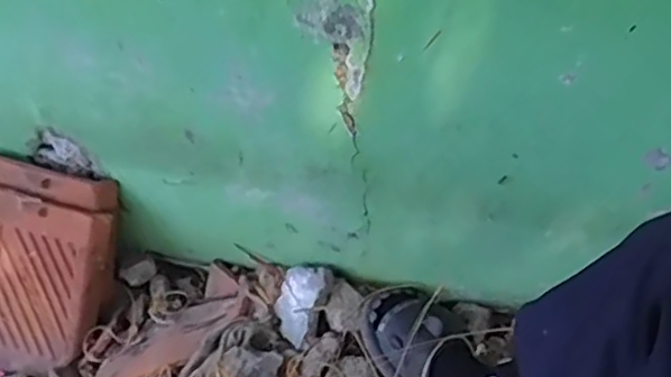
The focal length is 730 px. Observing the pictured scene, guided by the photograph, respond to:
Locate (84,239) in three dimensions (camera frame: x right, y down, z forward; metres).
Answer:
(-0.336, 0.070, 1.017)

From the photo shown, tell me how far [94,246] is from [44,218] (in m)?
0.073

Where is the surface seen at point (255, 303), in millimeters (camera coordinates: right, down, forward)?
(-115, 167, 1071)

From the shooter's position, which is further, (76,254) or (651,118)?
(76,254)

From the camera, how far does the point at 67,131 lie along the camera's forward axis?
950 mm

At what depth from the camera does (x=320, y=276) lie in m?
1.023

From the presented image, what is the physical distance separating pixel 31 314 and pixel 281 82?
1.864 ft

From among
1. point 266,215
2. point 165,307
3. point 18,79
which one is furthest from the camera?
point 165,307

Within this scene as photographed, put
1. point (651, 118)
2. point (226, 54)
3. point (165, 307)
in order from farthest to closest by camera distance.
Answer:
point (165, 307)
point (226, 54)
point (651, 118)

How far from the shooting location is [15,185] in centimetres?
98.9

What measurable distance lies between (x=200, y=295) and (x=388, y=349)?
0.316 m

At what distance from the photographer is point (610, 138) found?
70.5 centimetres

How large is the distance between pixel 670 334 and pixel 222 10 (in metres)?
0.481

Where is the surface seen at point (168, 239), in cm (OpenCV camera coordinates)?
(-24.8, 7.7, 112.3)

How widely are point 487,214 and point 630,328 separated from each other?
0.902 feet

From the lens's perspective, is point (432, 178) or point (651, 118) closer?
point (651, 118)

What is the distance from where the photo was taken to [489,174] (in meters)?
0.790

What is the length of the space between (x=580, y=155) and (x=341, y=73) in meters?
0.257

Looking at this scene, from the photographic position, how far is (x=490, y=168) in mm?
783

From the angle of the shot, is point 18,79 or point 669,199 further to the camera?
point 18,79

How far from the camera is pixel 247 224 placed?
102.1 centimetres

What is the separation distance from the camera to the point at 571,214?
0.806 metres

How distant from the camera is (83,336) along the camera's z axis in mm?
1092
